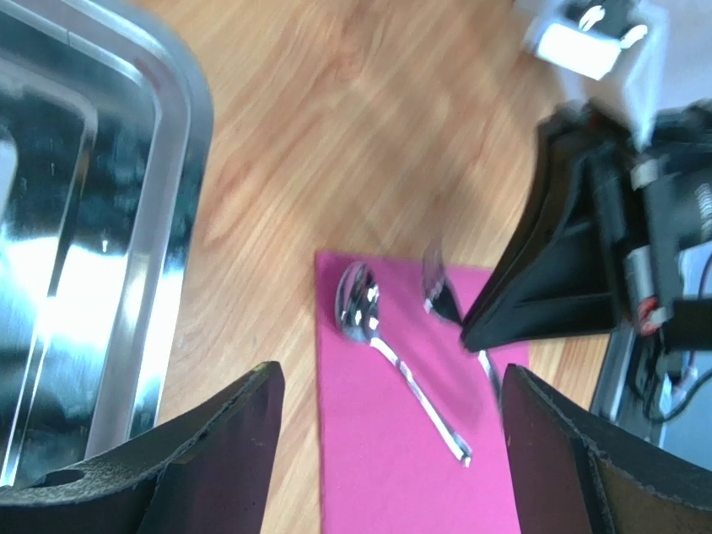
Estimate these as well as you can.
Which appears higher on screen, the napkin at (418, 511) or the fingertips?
The fingertips are higher in the picture.

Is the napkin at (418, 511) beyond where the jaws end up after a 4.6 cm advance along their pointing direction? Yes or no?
no

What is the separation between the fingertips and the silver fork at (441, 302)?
Straight-line range from the fingertips to the silver fork at (441, 302): 17.7 cm.

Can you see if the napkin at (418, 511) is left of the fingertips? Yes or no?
no

